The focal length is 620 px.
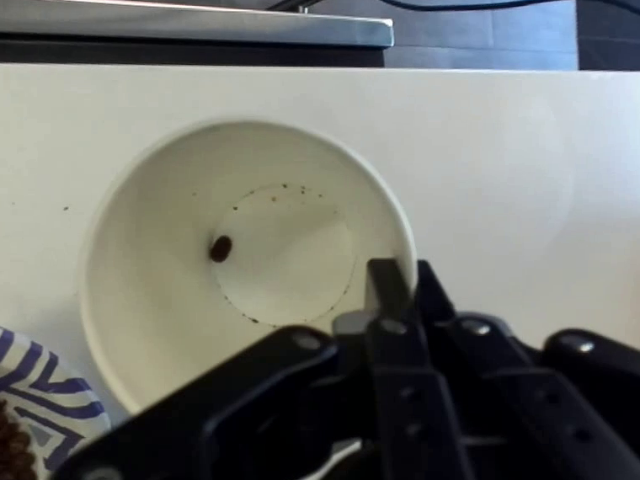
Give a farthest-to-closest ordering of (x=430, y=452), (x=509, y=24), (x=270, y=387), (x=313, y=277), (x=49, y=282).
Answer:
(x=509, y=24), (x=49, y=282), (x=313, y=277), (x=270, y=387), (x=430, y=452)

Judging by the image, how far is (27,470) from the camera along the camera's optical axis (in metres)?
0.239

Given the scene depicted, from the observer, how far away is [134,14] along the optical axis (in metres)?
0.307

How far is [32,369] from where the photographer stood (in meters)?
0.210

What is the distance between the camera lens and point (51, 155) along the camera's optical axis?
24.6cm

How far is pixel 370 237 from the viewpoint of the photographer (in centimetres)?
18.9

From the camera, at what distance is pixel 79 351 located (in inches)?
10.11

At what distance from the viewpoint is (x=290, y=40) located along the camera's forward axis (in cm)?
37.3

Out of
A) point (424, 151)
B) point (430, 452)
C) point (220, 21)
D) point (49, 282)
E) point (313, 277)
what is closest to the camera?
point (430, 452)

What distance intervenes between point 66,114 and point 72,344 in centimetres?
9.6

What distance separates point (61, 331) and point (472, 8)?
1641 mm

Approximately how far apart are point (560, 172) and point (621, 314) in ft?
0.507

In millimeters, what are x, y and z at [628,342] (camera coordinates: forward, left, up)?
(560, -270, -90)

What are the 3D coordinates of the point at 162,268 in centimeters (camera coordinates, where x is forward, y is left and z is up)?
(19.3, 5.0, -0.9)

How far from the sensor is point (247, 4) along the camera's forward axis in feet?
4.115

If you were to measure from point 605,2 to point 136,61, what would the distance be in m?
2.159

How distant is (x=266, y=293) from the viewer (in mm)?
213

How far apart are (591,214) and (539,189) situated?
0.247 ft

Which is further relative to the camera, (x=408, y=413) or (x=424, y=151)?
(x=424, y=151)

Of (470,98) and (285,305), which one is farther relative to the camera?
(470,98)

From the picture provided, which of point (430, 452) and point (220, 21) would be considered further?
point (220, 21)

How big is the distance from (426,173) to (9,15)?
0.800 feet

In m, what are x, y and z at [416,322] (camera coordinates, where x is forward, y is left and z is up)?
(0.135, -0.021, -0.018)
